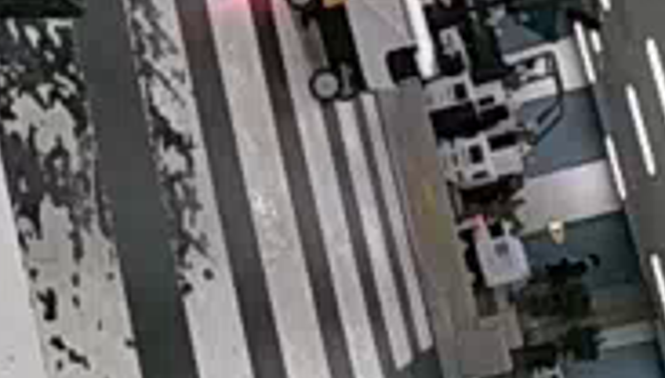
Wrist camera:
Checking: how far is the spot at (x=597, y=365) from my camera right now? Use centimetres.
About 1372.9 cm

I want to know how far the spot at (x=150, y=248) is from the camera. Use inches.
About 92.3 in

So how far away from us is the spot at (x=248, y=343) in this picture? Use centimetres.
About 283.7 cm

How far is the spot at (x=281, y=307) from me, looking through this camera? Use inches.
About 128.2 in

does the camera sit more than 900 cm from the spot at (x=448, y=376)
Nope

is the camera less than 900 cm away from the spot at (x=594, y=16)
Yep

